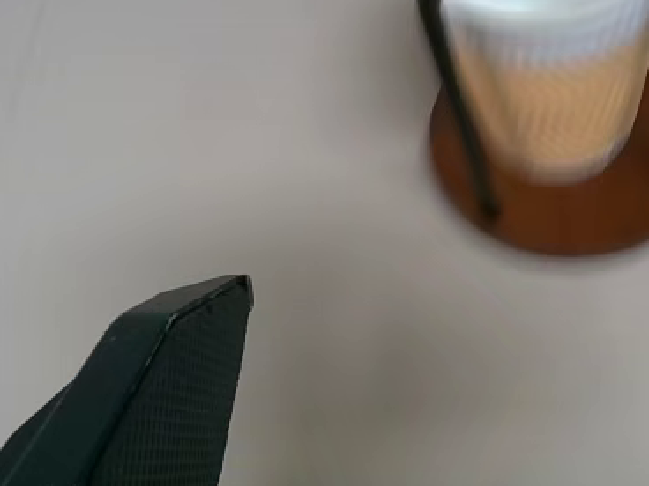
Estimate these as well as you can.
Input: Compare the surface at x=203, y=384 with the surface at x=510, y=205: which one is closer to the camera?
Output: surface at x=203, y=384
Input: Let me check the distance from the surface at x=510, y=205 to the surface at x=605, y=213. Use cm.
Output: 3.3
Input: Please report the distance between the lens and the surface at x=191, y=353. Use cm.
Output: 8.1
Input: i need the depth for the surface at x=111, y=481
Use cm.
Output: 6.4
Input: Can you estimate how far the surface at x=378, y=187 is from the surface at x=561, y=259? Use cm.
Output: 7.5
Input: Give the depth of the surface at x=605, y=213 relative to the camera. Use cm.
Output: 22.7
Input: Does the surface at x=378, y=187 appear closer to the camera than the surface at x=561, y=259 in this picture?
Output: no
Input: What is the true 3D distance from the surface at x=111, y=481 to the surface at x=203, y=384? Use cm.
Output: 2.2
